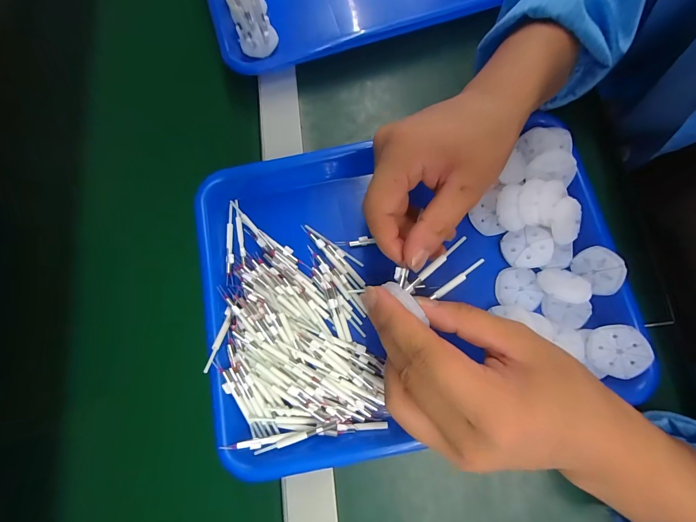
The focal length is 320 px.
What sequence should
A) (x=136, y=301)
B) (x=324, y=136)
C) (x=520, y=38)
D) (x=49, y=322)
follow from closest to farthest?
(x=520, y=38), (x=324, y=136), (x=49, y=322), (x=136, y=301)

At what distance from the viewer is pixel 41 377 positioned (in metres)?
0.609

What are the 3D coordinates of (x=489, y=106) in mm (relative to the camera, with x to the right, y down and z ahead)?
(89, -97, 203)

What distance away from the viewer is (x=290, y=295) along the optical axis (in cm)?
26.9

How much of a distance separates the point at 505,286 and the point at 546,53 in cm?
17.3

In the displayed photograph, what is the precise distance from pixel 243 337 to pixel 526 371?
0.647ft

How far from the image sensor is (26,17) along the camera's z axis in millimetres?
1389

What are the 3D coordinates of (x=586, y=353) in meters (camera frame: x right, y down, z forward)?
(0.187, 0.073, 0.255)

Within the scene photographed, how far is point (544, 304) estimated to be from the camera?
0.881 feet

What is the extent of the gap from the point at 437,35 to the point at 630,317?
0.320 meters

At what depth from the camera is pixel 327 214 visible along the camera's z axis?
293mm

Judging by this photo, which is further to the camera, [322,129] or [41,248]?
[41,248]

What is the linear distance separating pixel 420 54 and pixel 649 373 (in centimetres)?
34.7

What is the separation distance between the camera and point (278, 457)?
23.8 cm

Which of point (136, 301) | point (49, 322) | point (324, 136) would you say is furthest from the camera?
point (136, 301)

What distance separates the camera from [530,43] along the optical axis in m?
0.235

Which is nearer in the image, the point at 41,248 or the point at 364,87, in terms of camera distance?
the point at 364,87

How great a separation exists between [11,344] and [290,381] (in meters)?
0.685

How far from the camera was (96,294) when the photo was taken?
0.725 m

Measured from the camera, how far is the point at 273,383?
0.248 m

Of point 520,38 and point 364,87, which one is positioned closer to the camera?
point 520,38

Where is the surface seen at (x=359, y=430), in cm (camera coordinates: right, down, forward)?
(0.9, 13.0, 24.8)

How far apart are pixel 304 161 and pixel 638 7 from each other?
27.6cm
